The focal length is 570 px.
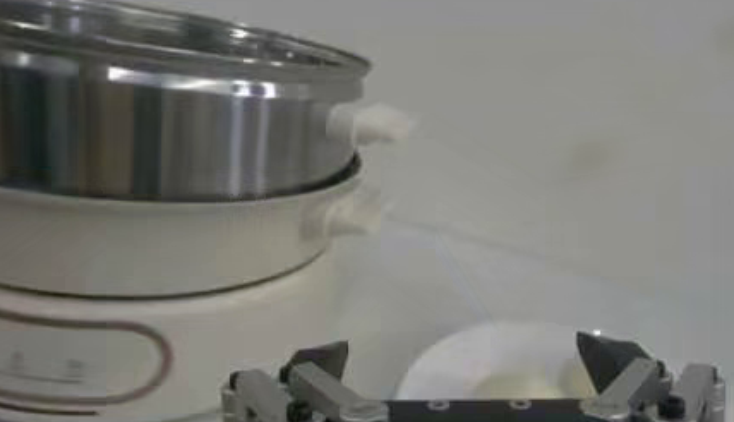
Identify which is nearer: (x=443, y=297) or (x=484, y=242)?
(x=443, y=297)

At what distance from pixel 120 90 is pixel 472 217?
52.2cm

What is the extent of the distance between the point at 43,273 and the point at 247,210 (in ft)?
0.338

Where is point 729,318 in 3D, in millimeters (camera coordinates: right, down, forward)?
(440, 130, 631)

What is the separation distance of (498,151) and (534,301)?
0.664 ft

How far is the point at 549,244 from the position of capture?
2.310 ft

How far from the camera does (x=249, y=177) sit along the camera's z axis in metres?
0.317

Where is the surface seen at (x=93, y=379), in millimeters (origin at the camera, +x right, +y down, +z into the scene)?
(-146, 91, 323)

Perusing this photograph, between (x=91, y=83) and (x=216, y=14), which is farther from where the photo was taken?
(x=216, y=14)

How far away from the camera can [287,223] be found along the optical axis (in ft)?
1.142

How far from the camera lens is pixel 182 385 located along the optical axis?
342mm

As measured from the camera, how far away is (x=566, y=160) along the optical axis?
679 mm

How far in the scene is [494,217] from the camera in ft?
2.357

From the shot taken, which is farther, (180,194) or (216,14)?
(216,14)

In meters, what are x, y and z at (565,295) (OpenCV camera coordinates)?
(0.224, 0.096, 0.616)

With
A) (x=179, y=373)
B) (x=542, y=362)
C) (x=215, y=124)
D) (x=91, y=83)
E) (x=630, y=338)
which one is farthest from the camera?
(x=630, y=338)

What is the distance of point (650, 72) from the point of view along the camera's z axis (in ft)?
2.064

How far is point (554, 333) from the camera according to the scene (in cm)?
48.2

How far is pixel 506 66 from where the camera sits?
2.205 ft

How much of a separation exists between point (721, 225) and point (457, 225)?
12.92 inches

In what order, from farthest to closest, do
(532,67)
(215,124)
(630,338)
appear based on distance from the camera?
(532,67)
(630,338)
(215,124)

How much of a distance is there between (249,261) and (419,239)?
1.280ft

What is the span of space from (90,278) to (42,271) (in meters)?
0.022
